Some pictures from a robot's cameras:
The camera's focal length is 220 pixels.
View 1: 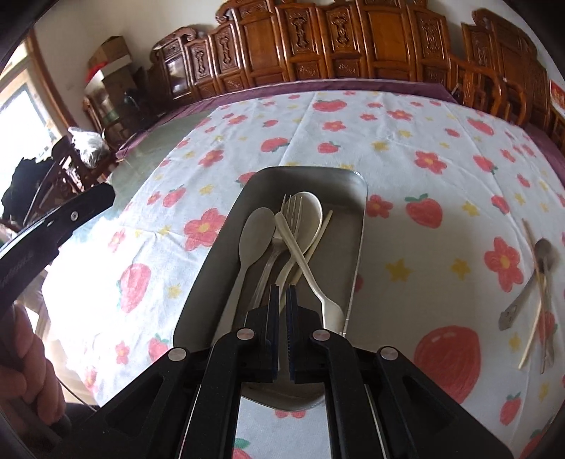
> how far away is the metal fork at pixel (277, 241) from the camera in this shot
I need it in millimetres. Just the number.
225
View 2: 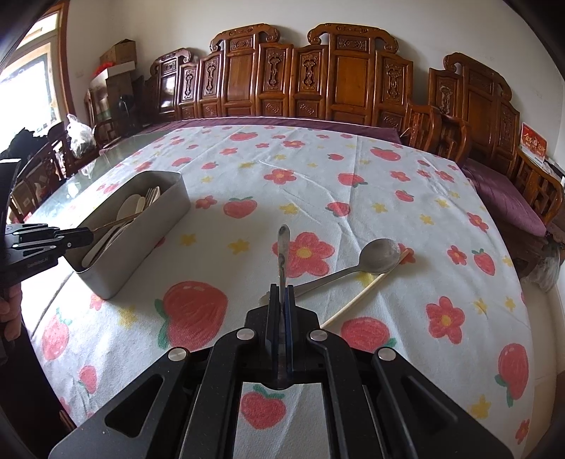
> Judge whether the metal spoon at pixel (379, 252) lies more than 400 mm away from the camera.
no
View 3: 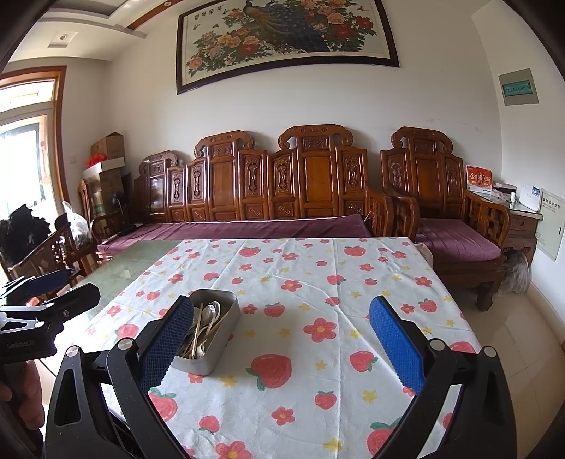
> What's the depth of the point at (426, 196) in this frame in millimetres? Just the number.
1272
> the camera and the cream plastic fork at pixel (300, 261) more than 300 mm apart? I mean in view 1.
no
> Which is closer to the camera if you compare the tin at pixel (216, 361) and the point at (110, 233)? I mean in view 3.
tin at pixel (216, 361)
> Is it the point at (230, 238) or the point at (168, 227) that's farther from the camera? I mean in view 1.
point at (168, 227)
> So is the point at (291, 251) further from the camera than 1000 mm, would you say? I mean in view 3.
no
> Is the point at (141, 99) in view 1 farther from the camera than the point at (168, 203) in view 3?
no
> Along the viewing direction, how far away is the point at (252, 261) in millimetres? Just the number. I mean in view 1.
224
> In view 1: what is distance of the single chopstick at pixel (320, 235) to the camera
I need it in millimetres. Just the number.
218
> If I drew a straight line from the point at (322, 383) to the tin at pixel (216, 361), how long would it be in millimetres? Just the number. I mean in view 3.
198
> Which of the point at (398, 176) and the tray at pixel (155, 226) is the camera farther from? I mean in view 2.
point at (398, 176)
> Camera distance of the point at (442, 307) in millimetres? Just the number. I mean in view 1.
152
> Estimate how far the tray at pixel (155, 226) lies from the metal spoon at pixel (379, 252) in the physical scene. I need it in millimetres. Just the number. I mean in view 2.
277
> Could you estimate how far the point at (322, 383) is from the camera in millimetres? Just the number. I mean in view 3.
305
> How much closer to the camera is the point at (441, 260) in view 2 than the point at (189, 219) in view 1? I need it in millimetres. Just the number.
75
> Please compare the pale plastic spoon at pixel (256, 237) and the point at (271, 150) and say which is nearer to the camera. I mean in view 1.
pale plastic spoon at pixel (256, 237)
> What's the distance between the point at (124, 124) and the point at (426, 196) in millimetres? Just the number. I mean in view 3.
2886
